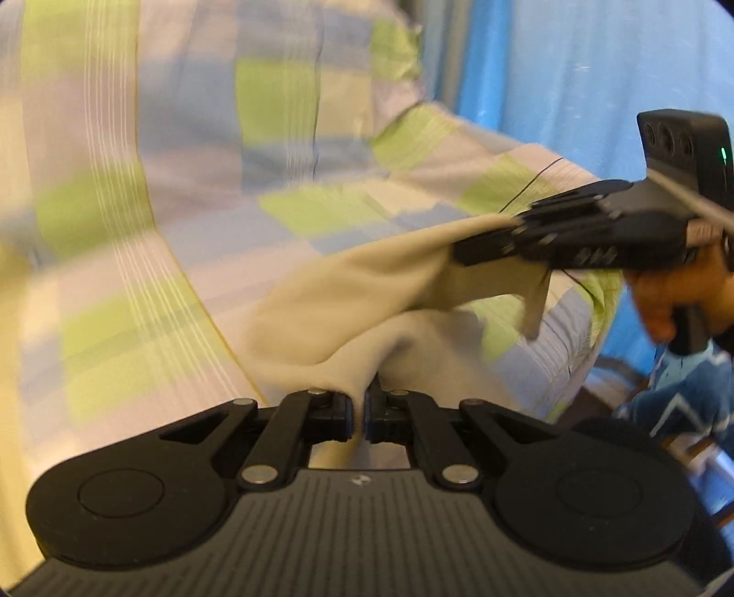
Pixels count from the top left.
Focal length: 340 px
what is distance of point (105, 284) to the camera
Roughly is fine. 0.31 m
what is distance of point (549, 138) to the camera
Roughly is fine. 0.61 m
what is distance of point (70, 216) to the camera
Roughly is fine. 0.31 m
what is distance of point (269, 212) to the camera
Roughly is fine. 0.49 m
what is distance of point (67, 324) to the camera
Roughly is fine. 0.26 m
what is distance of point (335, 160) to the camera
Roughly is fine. 0.64 m
